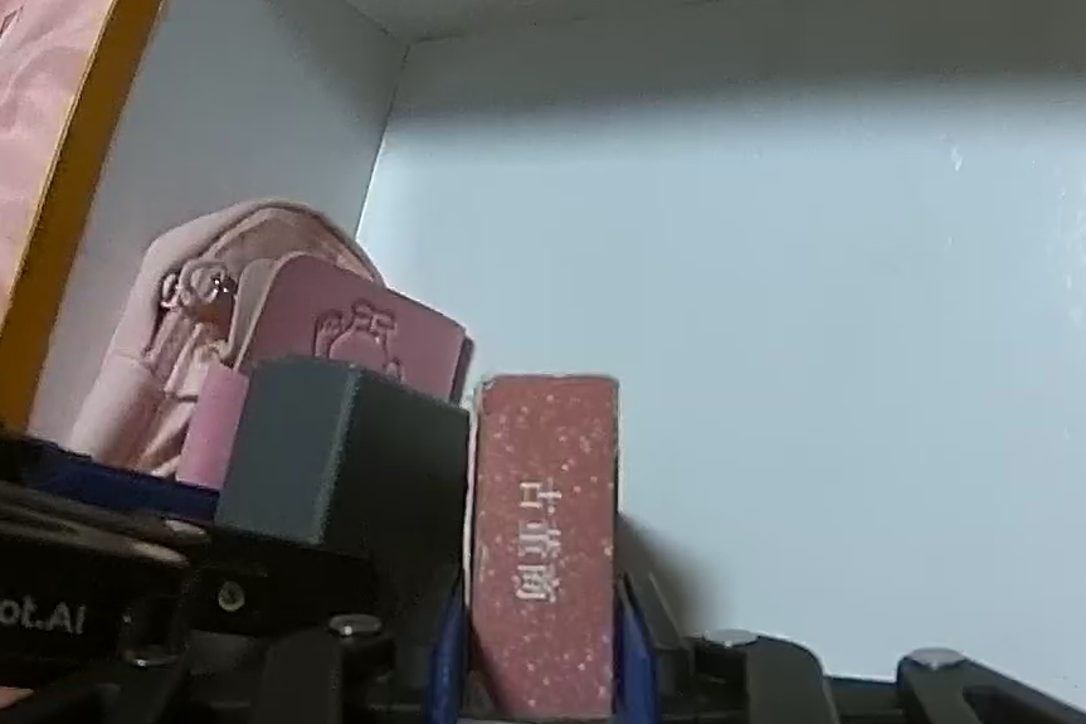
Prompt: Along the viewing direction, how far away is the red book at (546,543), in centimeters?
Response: 12.8 cm.

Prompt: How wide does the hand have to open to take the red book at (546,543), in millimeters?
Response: 19 mm.

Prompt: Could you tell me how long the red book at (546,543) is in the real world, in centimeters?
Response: 4.9 cm.

